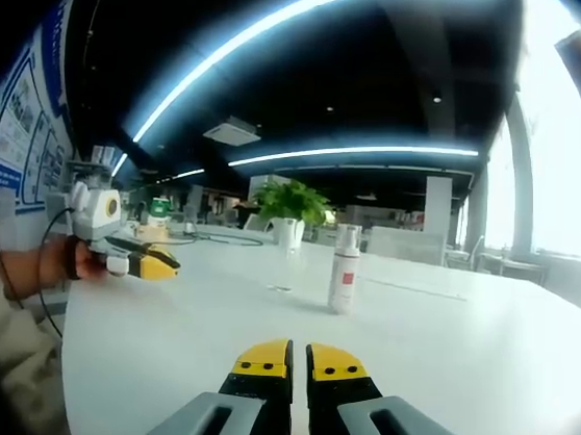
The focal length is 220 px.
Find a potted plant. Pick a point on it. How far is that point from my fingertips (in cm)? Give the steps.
Where the fingertips would meet: at (323, 326), depth ≈ 12.8 cm
Potted plant: at (282, 201), depth ≈ 93.1 cm
Forward = object depth - fingertip depth = 93.1 - 12.8 = 80.3 cm
Right of the fingertips ≈ -10.7 cm
Down from the fingertips ≈ -20.6 cm
Total distance = √(forward² + right² + down²) = √(80.3² + (-10.7)² + (-20.6)²) = 83.6 cm
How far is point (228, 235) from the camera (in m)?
1.16
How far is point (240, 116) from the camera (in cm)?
320.4
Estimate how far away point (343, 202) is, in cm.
529.3
